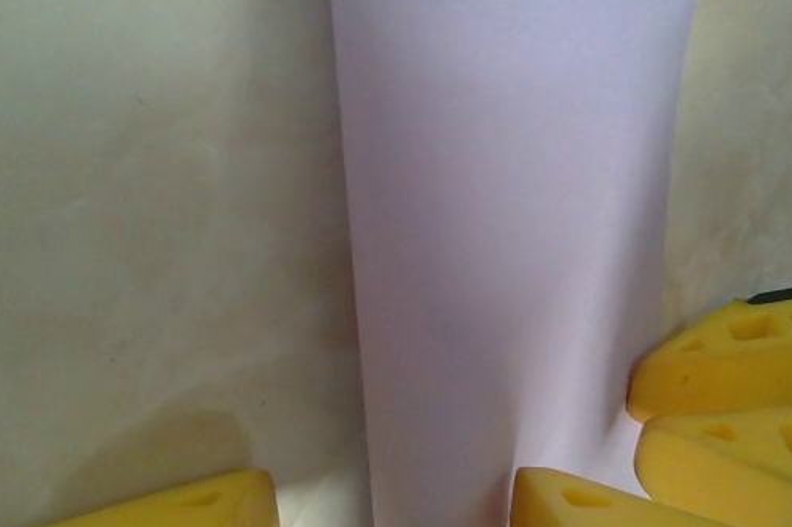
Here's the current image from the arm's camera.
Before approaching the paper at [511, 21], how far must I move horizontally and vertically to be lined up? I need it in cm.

right 2.0, then up 6.4

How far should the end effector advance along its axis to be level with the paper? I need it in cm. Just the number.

4.0

